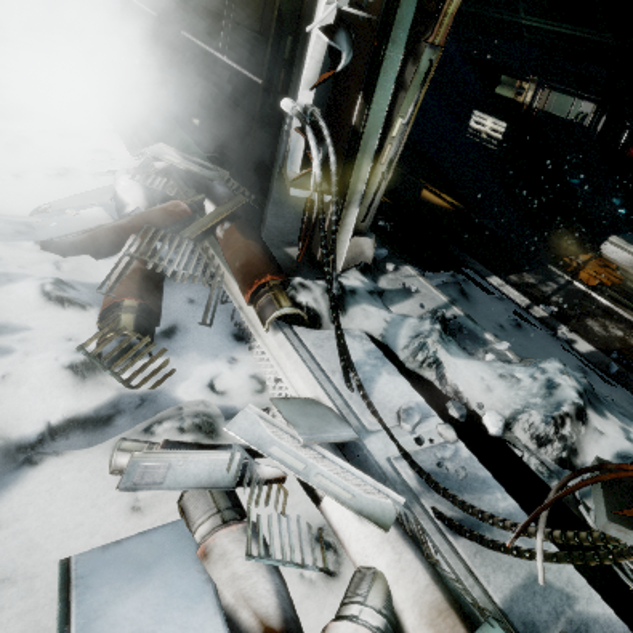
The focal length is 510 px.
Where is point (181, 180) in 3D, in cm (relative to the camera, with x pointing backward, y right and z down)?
(-562, -141, -148)

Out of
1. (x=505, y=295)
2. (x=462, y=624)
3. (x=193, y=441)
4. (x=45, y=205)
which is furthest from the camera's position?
(x=505, y=295)

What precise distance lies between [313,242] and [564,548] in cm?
307

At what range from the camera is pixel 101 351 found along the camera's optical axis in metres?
3.33

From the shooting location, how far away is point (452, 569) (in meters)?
2.34

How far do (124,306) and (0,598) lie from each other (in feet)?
5.32

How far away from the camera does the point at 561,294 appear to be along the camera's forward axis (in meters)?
6.64

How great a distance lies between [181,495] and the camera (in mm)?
2532

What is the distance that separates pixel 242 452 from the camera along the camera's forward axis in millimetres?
2583

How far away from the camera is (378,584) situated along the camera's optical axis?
7.40 feet

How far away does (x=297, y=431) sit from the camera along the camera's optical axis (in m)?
2.74

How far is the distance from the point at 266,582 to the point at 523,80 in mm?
12960

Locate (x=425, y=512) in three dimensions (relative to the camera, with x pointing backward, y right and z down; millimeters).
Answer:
(-2575, 553, 956)

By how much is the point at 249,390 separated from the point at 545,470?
1.89 m

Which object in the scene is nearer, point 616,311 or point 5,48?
point 616,311

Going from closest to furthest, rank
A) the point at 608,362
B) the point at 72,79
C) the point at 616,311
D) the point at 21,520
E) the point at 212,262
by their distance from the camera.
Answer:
the point at 21,520, the point at 212,262, the point at 608,362, the point at 616,311, the point at 72,79

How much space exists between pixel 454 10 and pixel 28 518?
3.86 metres

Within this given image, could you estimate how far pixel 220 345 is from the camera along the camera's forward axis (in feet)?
12.1

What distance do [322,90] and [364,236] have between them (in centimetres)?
127

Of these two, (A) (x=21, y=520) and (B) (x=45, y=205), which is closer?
(A) (x=21, y=520)

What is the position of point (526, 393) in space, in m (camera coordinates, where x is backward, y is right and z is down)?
(-3.38, 1.43, 0.52)

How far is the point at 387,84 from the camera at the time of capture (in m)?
3.65

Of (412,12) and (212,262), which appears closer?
(412,12)
